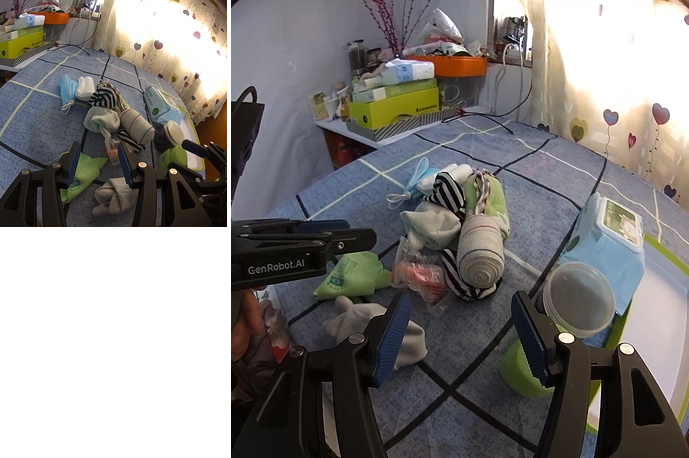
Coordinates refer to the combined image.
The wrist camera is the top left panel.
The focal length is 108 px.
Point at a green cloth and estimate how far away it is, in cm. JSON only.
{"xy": [84, 172], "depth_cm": 14.7}
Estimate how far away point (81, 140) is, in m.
0.19
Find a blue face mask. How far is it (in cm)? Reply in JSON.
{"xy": [67, 90], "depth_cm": 23.0}
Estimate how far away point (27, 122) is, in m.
0.18
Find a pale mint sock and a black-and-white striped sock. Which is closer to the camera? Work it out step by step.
Pale mint sock: at (102, 120), depth: about 17.5 cm
Black-and-white striped sock: at (104, 97), depth: about 20.6 cm
Compare the depths: 17.5 < 20.6
Answer: pale mint sock
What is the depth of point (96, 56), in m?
0.48
